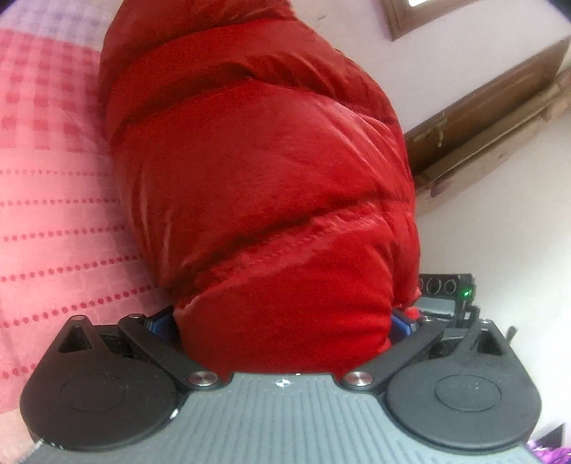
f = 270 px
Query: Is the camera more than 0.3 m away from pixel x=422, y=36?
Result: Yes.
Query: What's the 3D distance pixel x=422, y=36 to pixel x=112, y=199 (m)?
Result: I'd say 0.610 m.
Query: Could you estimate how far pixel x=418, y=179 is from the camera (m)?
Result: Approximately 1.166 m.
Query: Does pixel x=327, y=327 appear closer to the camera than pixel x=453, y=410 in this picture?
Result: No.
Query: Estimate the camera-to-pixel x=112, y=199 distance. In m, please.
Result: The depth is 0.164 m.
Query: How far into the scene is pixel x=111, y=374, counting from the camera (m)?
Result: I'd estimate 0.052 m.
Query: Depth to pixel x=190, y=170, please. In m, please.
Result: Estimated at 0.102 m.
